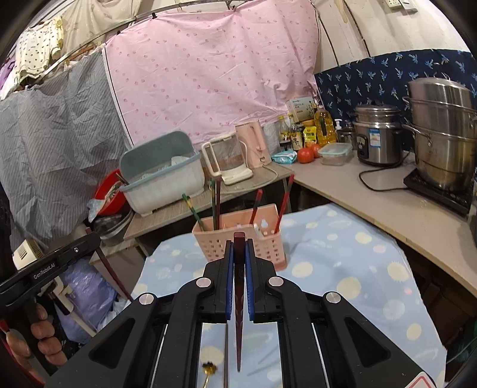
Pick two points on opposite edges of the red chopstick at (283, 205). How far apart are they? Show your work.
True size ≈ 13.4 cm
Endpoints: (275, 233), (293, 173)
Size in pixels = √((293 − 275)² + (233 − 173)²) = 63 px
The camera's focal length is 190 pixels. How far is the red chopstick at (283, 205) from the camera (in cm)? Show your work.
Distance from the camera = focal length × true size / size in pixels = 190 × 13.4 / 63 = 40.4 cm
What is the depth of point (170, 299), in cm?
7.2
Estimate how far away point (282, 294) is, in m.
0.069
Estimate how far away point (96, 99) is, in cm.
69.2
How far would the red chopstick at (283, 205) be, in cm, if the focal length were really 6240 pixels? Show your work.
Distance from the camera = focal length × true size / size in pixels = 6240 × 13.4 / 63 = 1327.2 cm
